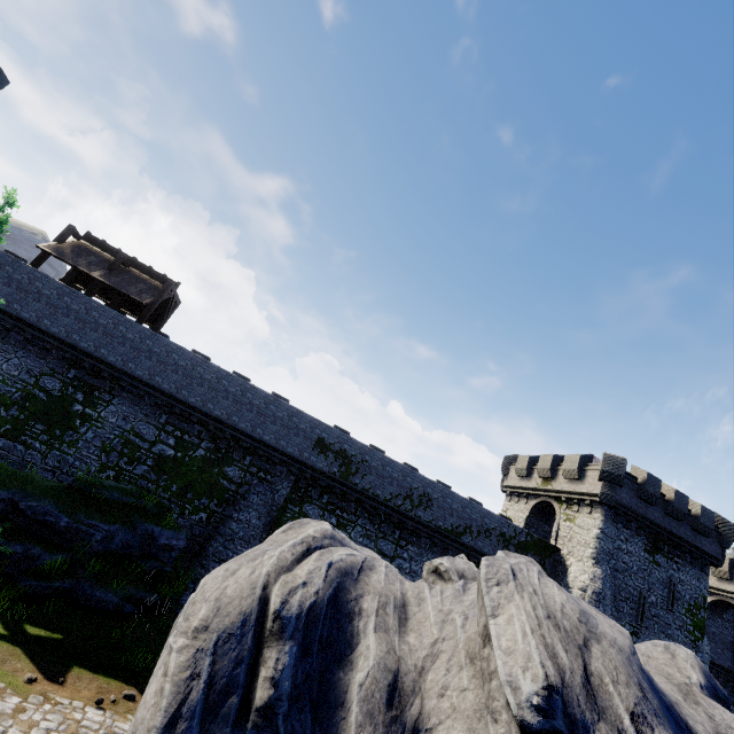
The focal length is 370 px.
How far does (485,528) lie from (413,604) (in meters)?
23.2

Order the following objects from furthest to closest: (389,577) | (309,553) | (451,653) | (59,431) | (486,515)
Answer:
(486,515) > (59,431) > (389,577) > (309,553) > (451,653)

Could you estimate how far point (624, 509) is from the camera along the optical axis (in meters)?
23.7

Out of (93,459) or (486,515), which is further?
(486,515)

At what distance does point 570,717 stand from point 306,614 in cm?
167

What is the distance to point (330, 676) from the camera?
7.97 ft

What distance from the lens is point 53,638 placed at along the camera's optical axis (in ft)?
33.3

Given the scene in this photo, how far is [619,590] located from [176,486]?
26.9 m

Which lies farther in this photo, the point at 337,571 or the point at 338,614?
the point at 337,571

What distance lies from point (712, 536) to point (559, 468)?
1046 centimetres

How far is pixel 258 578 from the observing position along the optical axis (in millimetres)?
2711

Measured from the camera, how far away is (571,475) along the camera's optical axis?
26.4 metres

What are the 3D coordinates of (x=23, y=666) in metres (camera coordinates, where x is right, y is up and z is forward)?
(-8.27, -7.22, 8.84)

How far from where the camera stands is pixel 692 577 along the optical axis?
24.7 metres

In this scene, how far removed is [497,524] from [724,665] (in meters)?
21.8

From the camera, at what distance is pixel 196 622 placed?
247 centimetres

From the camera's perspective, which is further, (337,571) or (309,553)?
(309,553)

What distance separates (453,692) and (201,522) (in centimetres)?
2010

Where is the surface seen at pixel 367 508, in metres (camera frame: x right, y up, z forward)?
(0.03, -8.41, 21.78)

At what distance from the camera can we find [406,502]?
883 inches

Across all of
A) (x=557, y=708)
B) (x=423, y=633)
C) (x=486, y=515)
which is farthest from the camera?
(x=486, y=515)

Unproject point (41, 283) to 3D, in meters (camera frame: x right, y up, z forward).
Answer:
(-16.92, 4.33, 19.09)

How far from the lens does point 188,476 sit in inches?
770
